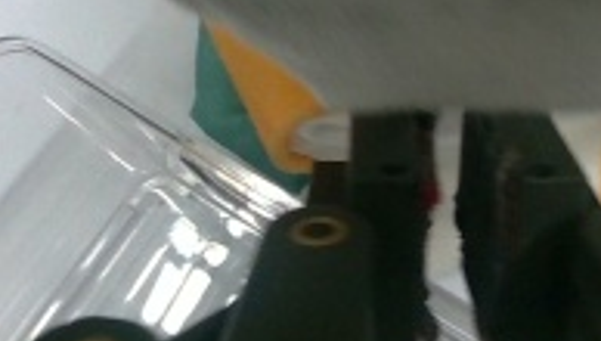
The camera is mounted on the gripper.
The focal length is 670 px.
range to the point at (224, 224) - 18.9 centimetres
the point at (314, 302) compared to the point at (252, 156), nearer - The point at (314, 302)
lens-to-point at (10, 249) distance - 20.0 centimetres
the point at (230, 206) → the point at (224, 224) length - 0.5 centimetres
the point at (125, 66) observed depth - 21.1 centimetres
